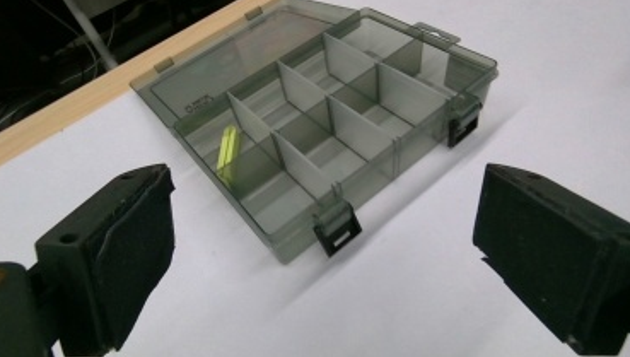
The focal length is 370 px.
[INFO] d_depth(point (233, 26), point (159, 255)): 0.309m
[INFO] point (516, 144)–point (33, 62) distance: 1.680m
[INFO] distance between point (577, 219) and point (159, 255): 0.092m
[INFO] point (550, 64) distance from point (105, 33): 1.898m
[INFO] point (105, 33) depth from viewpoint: 1.678m
